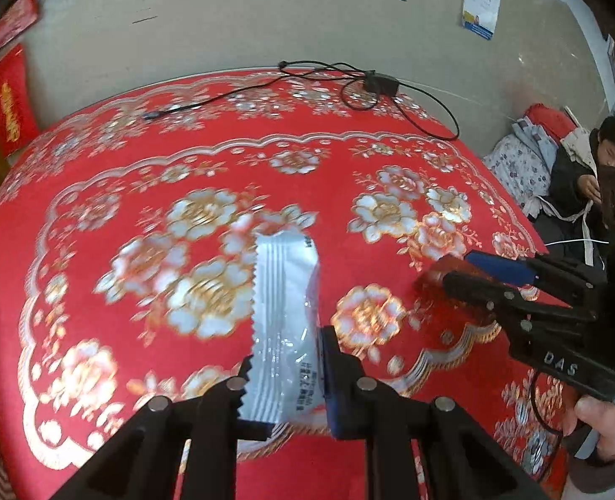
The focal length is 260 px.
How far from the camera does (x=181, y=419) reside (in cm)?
6.1

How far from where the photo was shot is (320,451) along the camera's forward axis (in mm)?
111

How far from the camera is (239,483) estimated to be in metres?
0.093

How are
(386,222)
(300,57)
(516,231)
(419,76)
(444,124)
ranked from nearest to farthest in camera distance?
1. (386,222)
2. (516,231)
3. (300,57)
4. (419,76)
5. (444,124)

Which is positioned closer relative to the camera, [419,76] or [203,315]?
[203,315]

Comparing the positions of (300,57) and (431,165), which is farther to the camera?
(300,57)

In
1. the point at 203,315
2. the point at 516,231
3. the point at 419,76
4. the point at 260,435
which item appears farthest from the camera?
the point at 419,76

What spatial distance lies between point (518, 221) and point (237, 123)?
0.397 meters

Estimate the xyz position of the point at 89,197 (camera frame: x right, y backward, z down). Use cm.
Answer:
(-21.9, -18.9, -5.8)

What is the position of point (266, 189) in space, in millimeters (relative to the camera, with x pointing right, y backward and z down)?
(-35, -220, -53)

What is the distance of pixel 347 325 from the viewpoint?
0.159 m

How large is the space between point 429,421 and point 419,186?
25.0cm

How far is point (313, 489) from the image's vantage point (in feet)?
0.315

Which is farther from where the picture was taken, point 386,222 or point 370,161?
point 370,161

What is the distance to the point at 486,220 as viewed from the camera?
25.2 centimetres

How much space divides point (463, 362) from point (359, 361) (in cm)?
11.9

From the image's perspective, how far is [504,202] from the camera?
28.9cm

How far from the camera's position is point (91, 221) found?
17.3cm

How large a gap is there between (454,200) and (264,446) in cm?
29.2

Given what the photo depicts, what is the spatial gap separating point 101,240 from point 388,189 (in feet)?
0.884

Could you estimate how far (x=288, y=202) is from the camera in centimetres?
21.4

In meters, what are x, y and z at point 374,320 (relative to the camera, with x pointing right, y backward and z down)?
(0.045, -0.163, 0.047)

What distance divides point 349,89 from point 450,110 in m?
0.546
